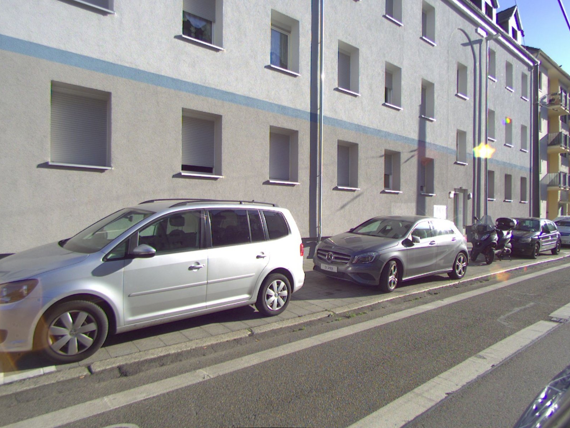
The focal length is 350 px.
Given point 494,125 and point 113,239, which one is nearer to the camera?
point 113,239

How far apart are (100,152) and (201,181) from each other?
220 centimetres

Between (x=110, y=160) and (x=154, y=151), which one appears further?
(x=154, y=151)

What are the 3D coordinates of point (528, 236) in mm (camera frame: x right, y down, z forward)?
(8555, 748, 12757)

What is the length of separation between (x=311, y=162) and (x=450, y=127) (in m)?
8.84

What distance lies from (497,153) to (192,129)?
17.4m

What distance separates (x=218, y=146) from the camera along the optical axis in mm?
8742

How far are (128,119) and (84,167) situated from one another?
1.30 m

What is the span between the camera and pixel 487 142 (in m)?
18.4

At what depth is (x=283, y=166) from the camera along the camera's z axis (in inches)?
406

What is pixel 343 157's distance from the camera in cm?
1203

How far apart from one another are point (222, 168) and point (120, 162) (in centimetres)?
238

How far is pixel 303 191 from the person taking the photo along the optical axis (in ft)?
33.9

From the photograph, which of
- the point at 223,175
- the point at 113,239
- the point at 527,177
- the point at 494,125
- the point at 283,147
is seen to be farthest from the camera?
the point at 527,177

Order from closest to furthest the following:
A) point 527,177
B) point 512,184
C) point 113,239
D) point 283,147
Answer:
1. point 113,239
2. point 283,147
3. point 512,184
4. point 527,177

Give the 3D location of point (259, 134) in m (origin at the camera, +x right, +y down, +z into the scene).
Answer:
(-0.69, -2.03, 9.29)

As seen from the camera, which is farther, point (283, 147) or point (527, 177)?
point (527, 177)

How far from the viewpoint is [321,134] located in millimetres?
10590

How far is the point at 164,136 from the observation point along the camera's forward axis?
7.65m

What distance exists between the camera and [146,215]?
4.20 meters

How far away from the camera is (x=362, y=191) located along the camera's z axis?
39.6 ft

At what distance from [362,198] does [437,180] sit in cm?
503

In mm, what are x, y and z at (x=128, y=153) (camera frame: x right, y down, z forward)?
(-3257, -1210, 7200)
